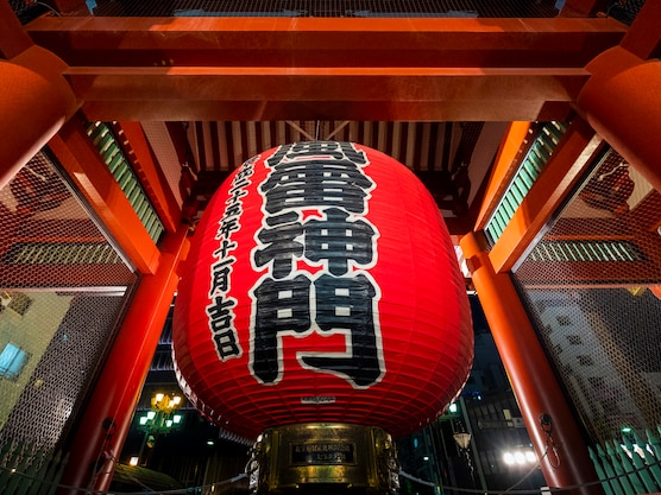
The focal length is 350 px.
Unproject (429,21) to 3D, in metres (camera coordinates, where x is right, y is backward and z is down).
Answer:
(0.85, -3.04, -1.95)

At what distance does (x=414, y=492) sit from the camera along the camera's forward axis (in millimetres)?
21280

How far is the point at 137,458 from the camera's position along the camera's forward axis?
44.0 feet

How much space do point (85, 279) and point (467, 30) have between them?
493cm

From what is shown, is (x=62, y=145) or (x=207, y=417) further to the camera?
(x=62, y=145)

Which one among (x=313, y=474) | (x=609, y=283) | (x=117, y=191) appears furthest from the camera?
(x=609, y=283)

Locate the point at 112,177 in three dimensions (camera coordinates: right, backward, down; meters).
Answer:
(-2.24, -3.56, -0.72)

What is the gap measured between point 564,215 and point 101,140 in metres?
5.08

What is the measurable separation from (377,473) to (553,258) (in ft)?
13.8

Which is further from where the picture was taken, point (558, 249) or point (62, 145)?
point (558, 249)

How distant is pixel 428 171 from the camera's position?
547 cm

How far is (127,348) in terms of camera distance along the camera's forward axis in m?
3.68

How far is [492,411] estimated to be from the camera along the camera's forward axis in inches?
839

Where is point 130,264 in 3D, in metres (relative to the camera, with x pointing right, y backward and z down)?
(-2.37, -4.10, 0.20)

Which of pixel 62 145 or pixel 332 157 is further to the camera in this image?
pixel 62 145

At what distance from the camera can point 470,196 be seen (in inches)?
204

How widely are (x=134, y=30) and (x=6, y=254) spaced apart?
335 cm

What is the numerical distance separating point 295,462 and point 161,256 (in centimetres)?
380

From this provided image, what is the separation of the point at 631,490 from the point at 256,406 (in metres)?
3.30

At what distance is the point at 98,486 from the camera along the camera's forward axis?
307cm

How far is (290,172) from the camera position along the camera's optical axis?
1998mm

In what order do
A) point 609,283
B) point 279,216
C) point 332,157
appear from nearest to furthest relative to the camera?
point 279,216 → point 332,157 → point 609,283

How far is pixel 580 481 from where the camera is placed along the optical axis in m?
3.07
